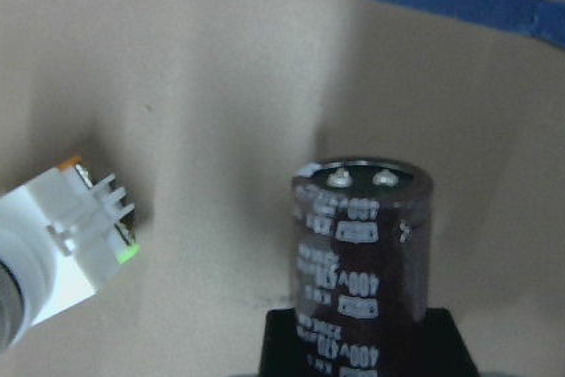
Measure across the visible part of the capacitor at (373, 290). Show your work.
Real size ≈ 2.9 cm
Opposite edges: (295, 290), (427, 290)
Size in the image = 427 − 295 = 132 px
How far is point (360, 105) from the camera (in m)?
0.16
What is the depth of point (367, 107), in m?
0.16
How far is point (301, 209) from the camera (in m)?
0.13
